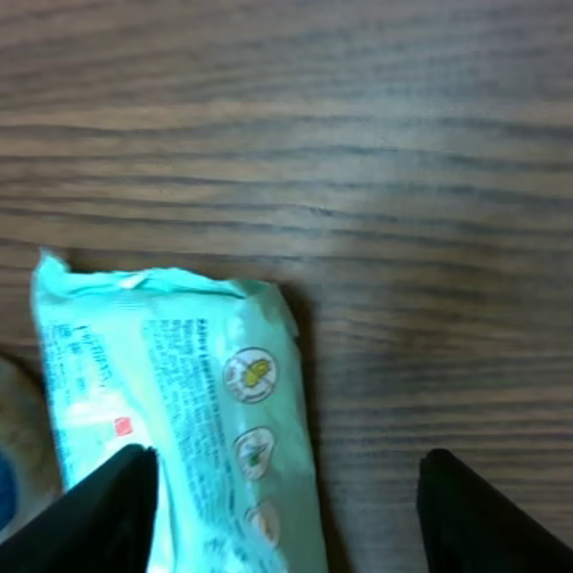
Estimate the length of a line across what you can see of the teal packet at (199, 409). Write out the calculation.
Real size ≈ 6.8 cm
Opposite edges: (54, 428), (302, 396)
Size in the image = √((302 − 54)² + (428 − 396)²) = 250 px
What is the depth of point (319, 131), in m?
0.14
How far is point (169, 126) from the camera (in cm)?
14.8
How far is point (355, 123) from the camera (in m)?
0.14
